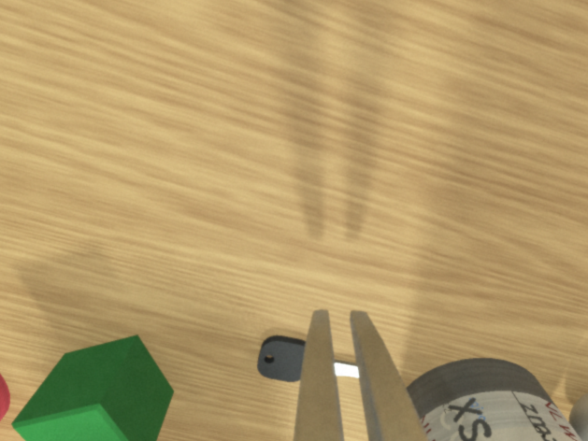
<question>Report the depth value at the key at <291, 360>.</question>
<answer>Around 5.4 in.</answer>
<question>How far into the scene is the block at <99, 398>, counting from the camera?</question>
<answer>About 4.3 in from the camera.</answer>
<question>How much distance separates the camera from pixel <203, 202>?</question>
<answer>Roughly 4.4 in from the viewpoint.</answer>
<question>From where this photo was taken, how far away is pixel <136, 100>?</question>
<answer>Its depth is about 3.9 in.</answer>
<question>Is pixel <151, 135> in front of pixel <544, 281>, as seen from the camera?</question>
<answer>yes</answer>
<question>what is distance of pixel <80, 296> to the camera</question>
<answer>About 5.0 in.</answer>
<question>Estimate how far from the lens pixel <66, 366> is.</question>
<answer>Roughly 5.1 in from the viewpoint.</answer>
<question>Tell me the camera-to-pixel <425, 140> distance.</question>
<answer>Its depth is about 4.1 in.</answer>
